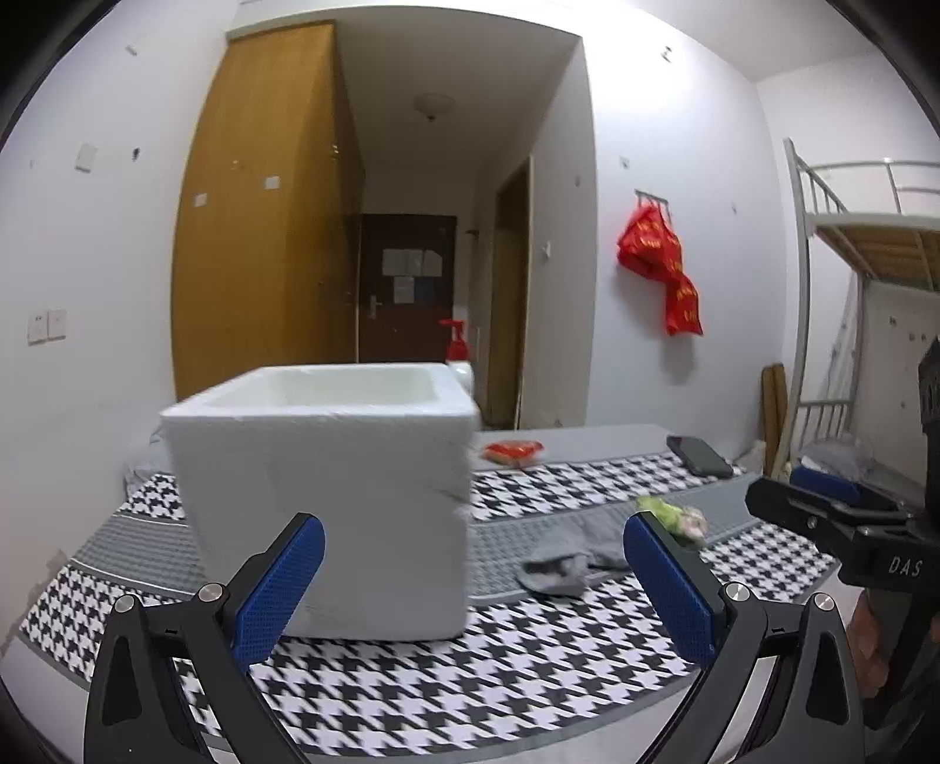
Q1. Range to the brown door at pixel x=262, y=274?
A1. Maybe 1.217 meters.

